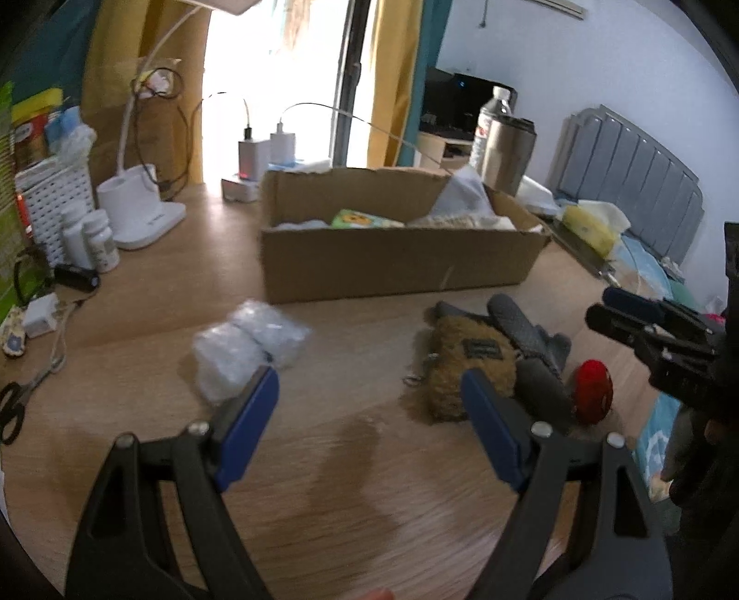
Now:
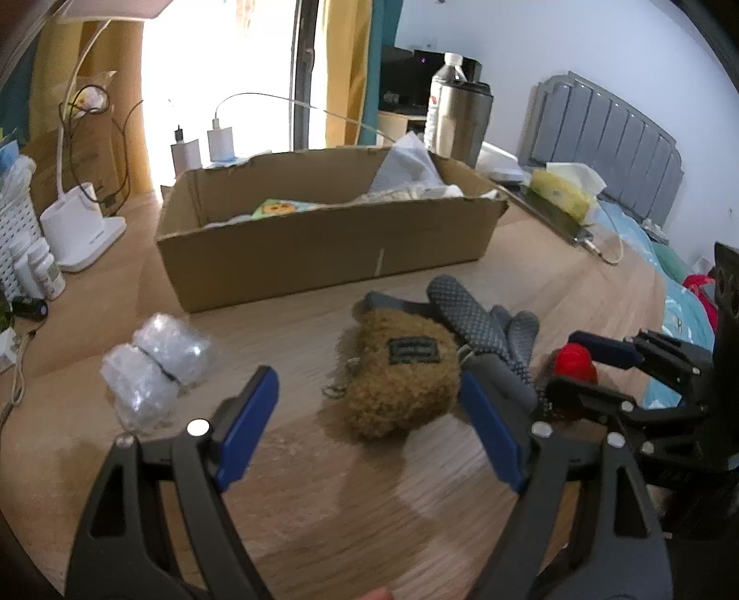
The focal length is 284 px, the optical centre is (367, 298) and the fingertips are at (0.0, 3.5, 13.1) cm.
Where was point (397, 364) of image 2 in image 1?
[472, 358]
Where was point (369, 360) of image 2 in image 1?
[448, 355]
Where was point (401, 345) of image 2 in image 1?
[473, 345]
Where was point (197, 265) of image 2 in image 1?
[296, 260]
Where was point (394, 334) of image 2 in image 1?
[467, 336]
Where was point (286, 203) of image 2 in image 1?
[361, 215]
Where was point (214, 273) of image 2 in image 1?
[309, 269]
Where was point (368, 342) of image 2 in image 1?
[445, 341]
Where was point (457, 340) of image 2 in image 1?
[512, 345]
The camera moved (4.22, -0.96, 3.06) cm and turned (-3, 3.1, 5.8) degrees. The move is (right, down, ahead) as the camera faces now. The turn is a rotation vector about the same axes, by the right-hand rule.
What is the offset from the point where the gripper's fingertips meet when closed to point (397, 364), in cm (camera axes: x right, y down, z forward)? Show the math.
Match in image 1: (472, 358)
Lens distortion: too large to triangulate
Depth ≈ 13.2 cm
Right of the camera = (x - centre x) × depth / focal length = (397 - 367) × 13.2 / 284 = 1.4 cm
Down from the camera = (y - centre y) × depth / focal length = (364 - 298) × 13.2 / 284 = 3.1 cm
Offset = (right, down, depth) - fingertips = (1.4, 3.1, 13.2) - (0.0, 3.5, 13.1) = (1.4, -0.4, 0.1) cm
Is that point where the fingertips would close? yes
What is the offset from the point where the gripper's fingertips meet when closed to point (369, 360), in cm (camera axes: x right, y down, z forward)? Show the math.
Match in image 1: (448, 355)
Lens distortion: small
Corrected for the turn = (448, 355) rotated by (3, -3.1, -5.8) degrees = (436, 332)
Shift in x = 436 - 369 = 67 px
Pixels from centre = 436 - 367 = 69 px
Depth = (focal length × move right - pixels from centre × move ahead) / shift = (284 × 4.22 - 69 × 3.06) / 67 = (1198.48 - 211.14) / 67 = 987.34 / 67 = 14.7 cm
Right of the camera = (x - centre x) × depth / focal length = (369 - 367) × 14.7 / 284 = 0.1 cm
Down from the camera = (y - centre y) × depth / focal length = (360 - 298) × 14.7 / 284 = 3.2 cm
Offset = (right, down, depth) - fingertips = (0.1, 3.2, 14.7) - (0.0, 3.5, 13.1) = (0.1, -0.3, 1.6) cm
Is that point where the fingertips would close? no
